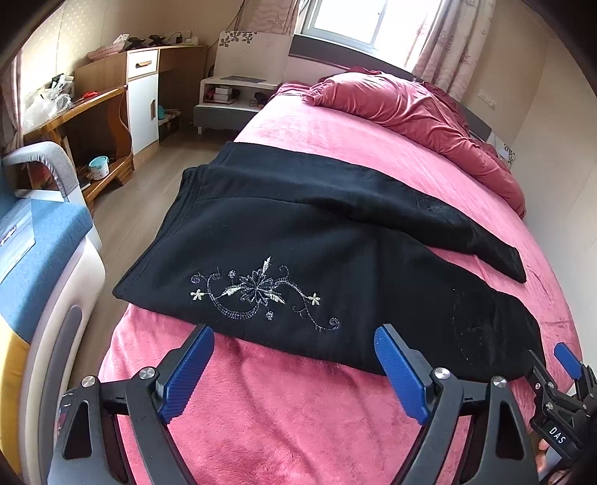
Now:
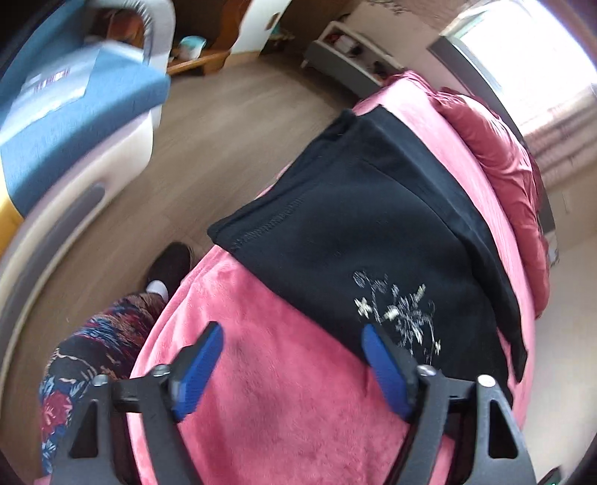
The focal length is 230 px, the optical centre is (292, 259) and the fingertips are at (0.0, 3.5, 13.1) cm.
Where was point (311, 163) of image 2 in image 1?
[164, 224]
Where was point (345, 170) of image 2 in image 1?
[185, 215]
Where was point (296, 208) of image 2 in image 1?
[153, 257]
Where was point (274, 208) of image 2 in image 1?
[141, 263]
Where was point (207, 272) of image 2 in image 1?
[122, 317]
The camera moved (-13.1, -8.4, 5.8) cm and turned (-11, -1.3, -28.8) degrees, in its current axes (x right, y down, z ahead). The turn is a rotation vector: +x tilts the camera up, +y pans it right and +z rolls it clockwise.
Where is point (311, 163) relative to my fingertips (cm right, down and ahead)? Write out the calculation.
Same point in image 1: (164, 224)
Lens distortion: too large to triangulate
Estimated depth ≈ 20.6 cm
Right of the camera ≈ 1.9 cm
Down from the camera ≈ -9.2 cm
From the fingertips = (right, down, depth) - fingertips = (1.9, -9.2, 20.6) - (0.0, 3.5, 13.1) = (1.9, -12.7, 7.5) cm
Between the fingers? no
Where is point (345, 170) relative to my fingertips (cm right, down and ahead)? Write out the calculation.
Same point in image 1: (185, 215)
Lens distortion: too large to triangulate
Estimated depth ≈ 20.8 cm
Right of the camera ≈ 5.2 cm
Down from the camera ≈ -8.7 cm
From the fingertips = (right, down, depth) - fingertips = (5.2, -8.7, 20.8) - (0.0, 3.5, 13.1) = (5.2, -12.2, 7.7) cm
Between the fingers? no
